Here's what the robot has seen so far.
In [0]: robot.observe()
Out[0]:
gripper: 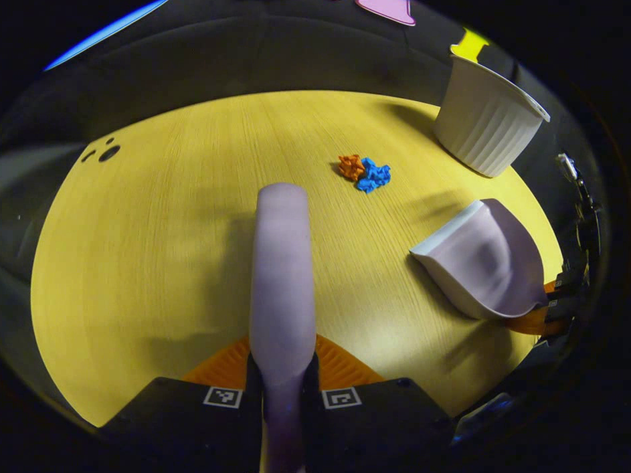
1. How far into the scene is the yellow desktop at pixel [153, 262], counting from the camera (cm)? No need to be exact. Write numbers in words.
seventeen centimetres
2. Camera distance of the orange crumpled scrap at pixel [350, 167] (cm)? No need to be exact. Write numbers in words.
twenty-five centimetres
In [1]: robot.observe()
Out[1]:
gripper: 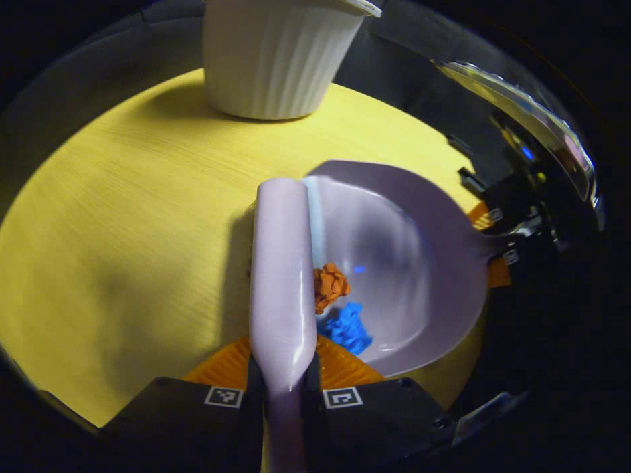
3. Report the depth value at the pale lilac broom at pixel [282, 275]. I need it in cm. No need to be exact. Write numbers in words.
twelve centimetres
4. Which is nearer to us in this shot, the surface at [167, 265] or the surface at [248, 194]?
the surface at [167, 265]
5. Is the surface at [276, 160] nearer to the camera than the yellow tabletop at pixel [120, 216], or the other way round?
the yellow tabletop at pixel [120, 216]
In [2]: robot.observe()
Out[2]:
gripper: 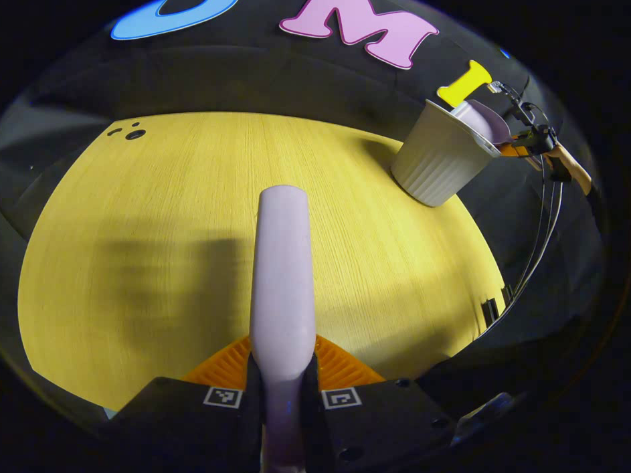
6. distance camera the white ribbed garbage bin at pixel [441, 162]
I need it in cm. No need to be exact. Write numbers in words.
forty centimetres
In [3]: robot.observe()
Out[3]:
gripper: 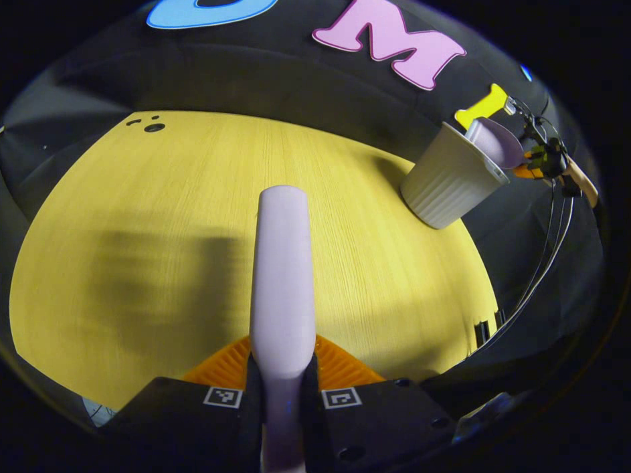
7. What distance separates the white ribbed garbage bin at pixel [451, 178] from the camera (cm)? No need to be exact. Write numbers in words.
forty-one centimetres
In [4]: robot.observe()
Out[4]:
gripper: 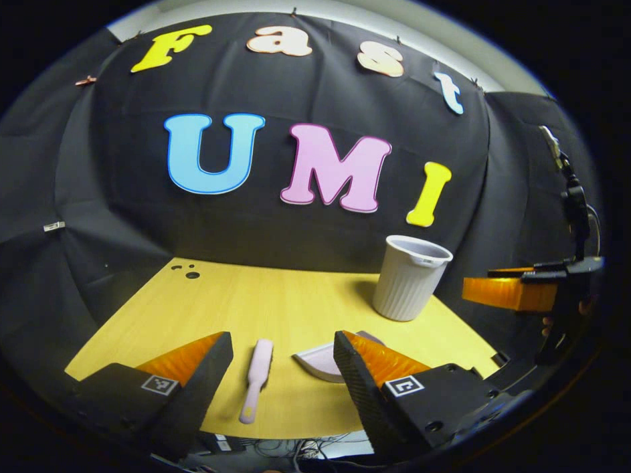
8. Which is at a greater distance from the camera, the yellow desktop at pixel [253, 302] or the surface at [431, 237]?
the surface at [431, 237]
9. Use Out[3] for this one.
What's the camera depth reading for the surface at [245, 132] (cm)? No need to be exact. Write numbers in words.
forty-eight centimetres
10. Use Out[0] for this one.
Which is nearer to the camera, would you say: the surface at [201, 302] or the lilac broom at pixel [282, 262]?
the lilac broom at pixel [282, 262]
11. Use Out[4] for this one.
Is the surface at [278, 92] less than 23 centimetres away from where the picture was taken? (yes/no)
no
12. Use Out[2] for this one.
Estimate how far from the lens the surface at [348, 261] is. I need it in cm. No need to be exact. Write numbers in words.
thirty-two centimetres
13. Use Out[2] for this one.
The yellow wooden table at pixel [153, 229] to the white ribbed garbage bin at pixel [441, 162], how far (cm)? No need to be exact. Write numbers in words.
fifty-seven centimetres
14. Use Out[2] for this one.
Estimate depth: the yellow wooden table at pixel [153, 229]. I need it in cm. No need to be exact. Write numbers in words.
twenty-four centimetres
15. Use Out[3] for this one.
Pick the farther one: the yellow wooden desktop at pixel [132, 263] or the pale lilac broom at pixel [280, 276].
the yellow wooden desktop
